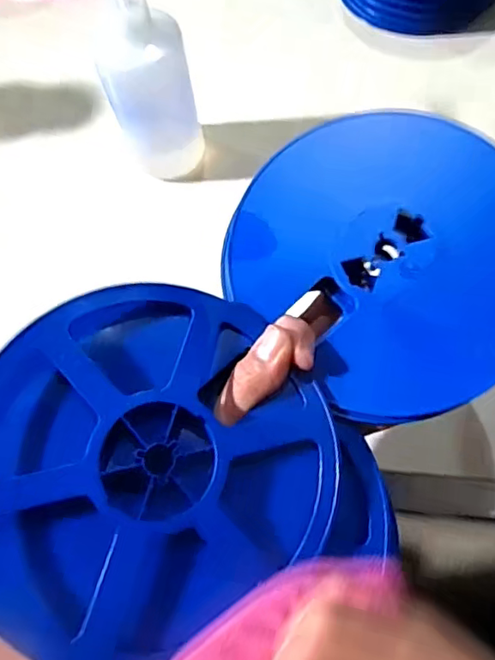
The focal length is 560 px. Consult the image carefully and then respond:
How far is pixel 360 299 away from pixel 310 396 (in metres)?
0.059

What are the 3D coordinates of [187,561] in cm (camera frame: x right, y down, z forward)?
(-2.6, 10.3, 26.0)

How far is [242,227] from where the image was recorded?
32.0 centimetres

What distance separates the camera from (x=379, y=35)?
0.580m

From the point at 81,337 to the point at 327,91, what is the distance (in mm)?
400

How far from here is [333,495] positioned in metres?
0.279

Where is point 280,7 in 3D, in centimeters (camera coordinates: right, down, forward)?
(3.8, -36.8, 61.3)

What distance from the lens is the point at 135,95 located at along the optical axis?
0.442 m

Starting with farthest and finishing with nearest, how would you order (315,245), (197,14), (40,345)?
(197,14)
(315,245)
(40,345)

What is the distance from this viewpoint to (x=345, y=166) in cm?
32.2

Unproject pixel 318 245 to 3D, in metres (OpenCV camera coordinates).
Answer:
(0.040, -0.048, 0.313)

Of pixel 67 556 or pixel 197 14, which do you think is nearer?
pixel 67 556

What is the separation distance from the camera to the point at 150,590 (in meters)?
0.255

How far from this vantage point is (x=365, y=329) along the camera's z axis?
300mm

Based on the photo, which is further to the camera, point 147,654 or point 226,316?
point 226,316

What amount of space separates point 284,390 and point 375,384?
48 mm

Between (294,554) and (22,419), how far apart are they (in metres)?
0.141

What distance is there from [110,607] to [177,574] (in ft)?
0.098

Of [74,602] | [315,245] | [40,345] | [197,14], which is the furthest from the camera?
[197,14]

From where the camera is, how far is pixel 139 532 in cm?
25.6

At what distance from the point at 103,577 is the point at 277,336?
5.20 inches

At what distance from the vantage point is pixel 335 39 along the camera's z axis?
22.96 inches

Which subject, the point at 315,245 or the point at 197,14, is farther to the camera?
the point at 197,14
